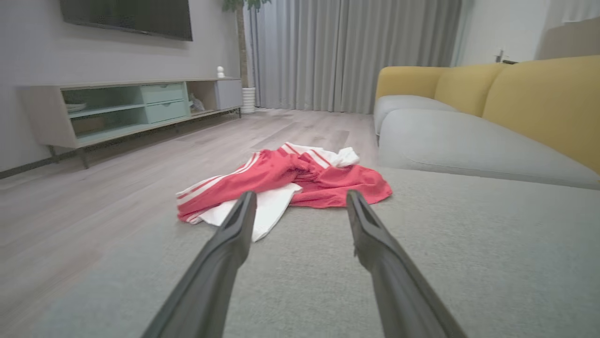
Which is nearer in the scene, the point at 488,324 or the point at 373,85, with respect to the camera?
the point at 488,324

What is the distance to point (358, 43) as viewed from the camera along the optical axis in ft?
10.78

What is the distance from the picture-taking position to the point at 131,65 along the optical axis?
1.92m

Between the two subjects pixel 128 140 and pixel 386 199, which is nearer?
pixel 386 199

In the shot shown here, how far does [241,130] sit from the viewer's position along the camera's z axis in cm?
243.0

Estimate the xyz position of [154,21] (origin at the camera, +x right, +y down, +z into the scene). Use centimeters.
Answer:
(-129.3, -139.7, 195.7)

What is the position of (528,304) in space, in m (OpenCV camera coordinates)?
(0.201, 0.111, 0.190)

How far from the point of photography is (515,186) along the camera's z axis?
0.40 metres

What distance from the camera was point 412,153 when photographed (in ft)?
2.31

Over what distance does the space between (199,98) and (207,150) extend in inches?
45.50

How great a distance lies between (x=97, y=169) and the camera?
1415 mm

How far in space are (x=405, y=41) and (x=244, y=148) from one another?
283.9 centimetres

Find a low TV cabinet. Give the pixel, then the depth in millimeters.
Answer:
[117, 108], 1552 millimeters

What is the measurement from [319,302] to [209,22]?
11.115ft

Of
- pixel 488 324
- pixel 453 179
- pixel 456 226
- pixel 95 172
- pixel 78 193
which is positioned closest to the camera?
pixel 488 324

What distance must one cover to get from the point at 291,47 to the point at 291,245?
3.91m

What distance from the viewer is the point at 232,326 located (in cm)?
18.7

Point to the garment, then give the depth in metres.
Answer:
(300, 178), 0.381 metres

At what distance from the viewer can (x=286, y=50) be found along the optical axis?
11.739 feet
